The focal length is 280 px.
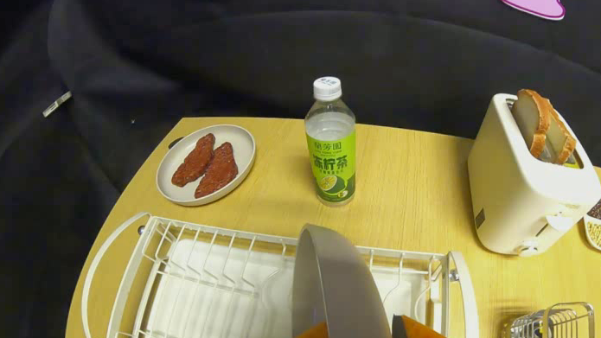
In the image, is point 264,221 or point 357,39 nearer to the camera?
point 264,221

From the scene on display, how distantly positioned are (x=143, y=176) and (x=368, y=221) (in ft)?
1.568

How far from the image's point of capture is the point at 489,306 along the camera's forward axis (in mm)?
258

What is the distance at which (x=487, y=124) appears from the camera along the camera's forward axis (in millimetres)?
347

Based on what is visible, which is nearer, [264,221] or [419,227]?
[419,227]

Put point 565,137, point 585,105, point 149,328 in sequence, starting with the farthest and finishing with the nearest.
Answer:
point 585,105, point 149,328, point 565,137

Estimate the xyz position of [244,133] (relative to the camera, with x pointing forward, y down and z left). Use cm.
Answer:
(54.3, -8.0, 11.1)

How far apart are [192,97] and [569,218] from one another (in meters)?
0.784

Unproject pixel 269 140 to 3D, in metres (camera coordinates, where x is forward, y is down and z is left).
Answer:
(0.556, -0.065, 0.063)

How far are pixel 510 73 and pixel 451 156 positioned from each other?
0.243 m

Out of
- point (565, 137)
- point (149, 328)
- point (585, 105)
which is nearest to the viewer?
point (565, 137)

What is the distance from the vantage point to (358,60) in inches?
19.66

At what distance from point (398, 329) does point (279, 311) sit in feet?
0.780

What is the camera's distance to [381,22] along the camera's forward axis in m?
0.425

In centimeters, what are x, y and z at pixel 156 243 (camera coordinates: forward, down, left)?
(39.5, 11.9, 23.7)

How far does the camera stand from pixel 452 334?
244 millimetres

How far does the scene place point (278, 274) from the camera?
1.115 feet

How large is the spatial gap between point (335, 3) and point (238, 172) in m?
0.377

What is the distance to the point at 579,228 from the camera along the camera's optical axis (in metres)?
0.296

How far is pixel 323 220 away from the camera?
1.318ft

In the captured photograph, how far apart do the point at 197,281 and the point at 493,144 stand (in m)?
0.458

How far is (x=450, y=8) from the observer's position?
362mm

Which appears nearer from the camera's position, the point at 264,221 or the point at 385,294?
the point at 385,294
